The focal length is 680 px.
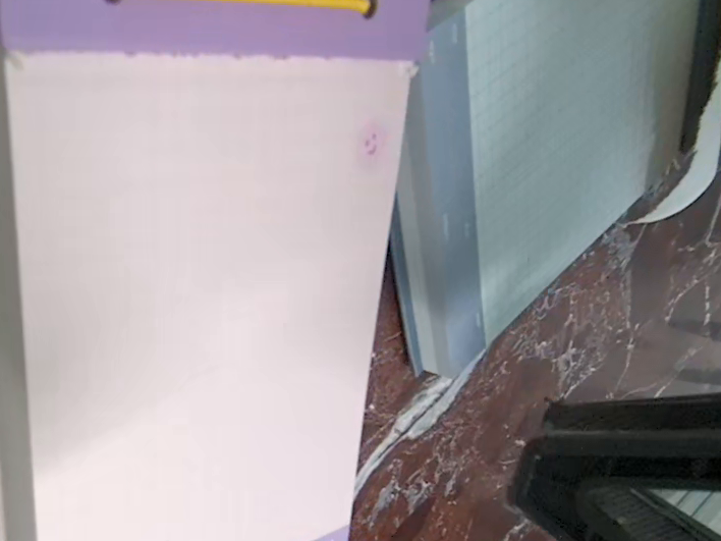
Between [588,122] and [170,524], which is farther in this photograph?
[588,122]

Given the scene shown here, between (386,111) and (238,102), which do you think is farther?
(386,111)

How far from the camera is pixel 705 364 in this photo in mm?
449

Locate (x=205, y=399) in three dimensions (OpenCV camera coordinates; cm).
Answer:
(-3.1, 2.4, 13.3)

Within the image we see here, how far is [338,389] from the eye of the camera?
0.17 metres

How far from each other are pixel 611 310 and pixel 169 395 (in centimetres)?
23.8

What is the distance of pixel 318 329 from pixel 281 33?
5.8 cm

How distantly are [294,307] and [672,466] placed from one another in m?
0.08

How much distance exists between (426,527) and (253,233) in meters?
0.16

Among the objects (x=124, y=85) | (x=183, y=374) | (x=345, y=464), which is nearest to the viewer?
(x=124, y=85)

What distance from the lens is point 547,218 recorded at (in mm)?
226

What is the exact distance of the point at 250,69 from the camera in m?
0.12

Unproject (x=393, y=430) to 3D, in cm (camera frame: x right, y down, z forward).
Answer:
(0.9, 4.7, 22.0)

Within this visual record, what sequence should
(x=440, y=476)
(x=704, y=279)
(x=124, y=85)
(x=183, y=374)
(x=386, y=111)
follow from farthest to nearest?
(x=704, y=279) > (x=440, y=476) > (x=386, y=111) > (x=183, y=374) > (x=124, y=85)

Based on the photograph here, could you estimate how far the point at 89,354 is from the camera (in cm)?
10.9

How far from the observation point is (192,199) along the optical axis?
120mm

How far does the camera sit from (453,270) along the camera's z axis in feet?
0.65

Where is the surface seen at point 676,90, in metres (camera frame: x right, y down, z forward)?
(0.092, -0.049, 0.262)

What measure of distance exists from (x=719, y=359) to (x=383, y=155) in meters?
0.37

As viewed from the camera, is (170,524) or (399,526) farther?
(399,526)

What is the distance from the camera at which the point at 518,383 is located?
10.89 inches

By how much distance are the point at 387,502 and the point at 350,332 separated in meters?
0.09

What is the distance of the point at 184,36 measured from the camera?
0.365 ft
